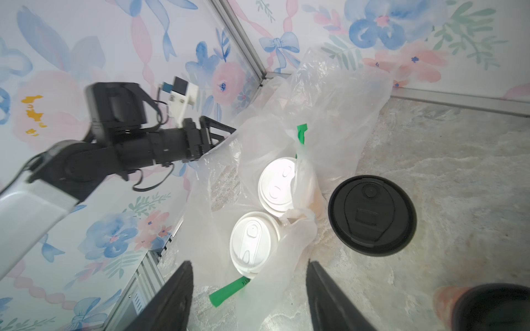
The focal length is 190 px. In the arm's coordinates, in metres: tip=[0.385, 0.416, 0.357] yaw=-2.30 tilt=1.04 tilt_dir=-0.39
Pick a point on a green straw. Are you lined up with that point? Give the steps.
Green straw: pixel (223, 293)
Spot straight below the gripper: (341, 272)
Gap right in the picture ≈ -0.110 m
Gap up in the picture ≈ -0.022 m
Picture right, in the arm's axes = (cos(yaw), sin(yaw)) = (cos(-2.30), sin(-2.30)) = (-0.666, -0.746)
Picture up, in the arm's axes = (-sin(yaw), cos(yaw)) = (0.746, -0.666)
Move = gap right × picture right + gap up × picture up = -0.110 × (-0.666, -0.746) + (-0.022) × (0.746, -0.666) = (0.057, 0.097) m
New position = tip + move = (0.385, 0.416) + (0.057, 0.097) = (0.442, 0.513) m
Distance to move = √(0.057² + 0.097²) = 0.113 m
Lined up (within 0.02 m)? 0.113 ≥ 0.02, so no
